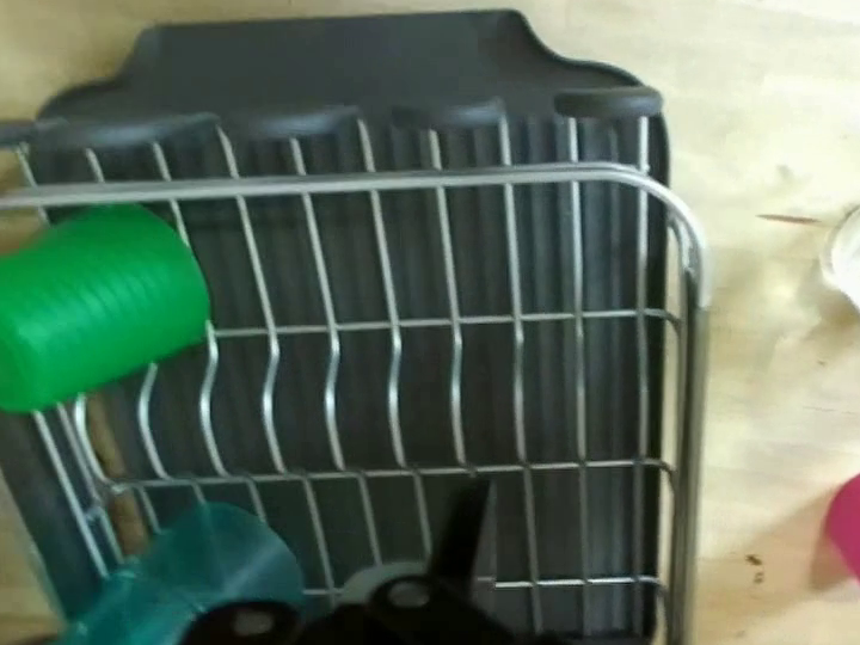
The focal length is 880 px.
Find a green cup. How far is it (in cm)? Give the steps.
Pixel: (90, 301)
Edges: (37, 239), (105, 382)
Span in pixels = √((105 - 37)² + (382 - 239)²) = 158 px
Real span ≈ 6.4 cm
Distance = focal length · real span / span in pixels = 880 · 6.4 / 158 = 35.6 cm
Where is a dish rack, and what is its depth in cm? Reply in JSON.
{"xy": [429, 217], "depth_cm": 41.1}
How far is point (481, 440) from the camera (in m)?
0.47
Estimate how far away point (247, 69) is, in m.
0.40
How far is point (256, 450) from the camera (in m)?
0.47
